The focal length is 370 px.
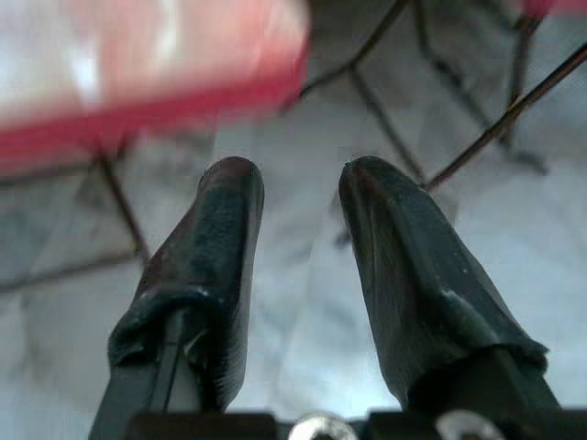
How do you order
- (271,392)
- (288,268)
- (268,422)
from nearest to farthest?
1. (268,422)
2. (271,392)
3. (288,268)

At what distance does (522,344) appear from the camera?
6.1 cm

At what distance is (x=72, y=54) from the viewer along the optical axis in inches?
6.29

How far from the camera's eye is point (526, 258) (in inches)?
35.29

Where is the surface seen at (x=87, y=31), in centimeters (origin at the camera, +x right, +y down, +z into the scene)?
(-9.4, -8.4, 16.9)

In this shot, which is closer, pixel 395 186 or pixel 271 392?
pixel 395 186

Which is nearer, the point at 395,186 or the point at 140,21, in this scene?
the point at 395,186

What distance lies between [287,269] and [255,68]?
733 mm

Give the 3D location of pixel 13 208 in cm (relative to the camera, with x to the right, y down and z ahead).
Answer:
(-68.3, -1.6, 90.5)

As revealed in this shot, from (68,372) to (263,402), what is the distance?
42.2cm

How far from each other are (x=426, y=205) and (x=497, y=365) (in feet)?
0.10

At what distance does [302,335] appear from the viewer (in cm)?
79.2

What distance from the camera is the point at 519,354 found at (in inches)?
2.42

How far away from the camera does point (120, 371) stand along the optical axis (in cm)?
6.2

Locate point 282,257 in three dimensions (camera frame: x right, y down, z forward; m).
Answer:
(-0.024, 0.100, 0.889)

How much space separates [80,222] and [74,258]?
95 millimetres

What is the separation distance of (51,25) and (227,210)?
0.17 meters

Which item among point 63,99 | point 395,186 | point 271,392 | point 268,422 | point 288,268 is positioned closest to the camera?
point 268,422

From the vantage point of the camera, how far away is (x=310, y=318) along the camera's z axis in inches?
31.98

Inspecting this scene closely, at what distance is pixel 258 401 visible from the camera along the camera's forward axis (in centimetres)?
71.7

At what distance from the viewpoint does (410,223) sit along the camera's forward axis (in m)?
0.06

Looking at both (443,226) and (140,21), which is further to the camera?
(140,21)

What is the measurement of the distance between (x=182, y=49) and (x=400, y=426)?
166mm
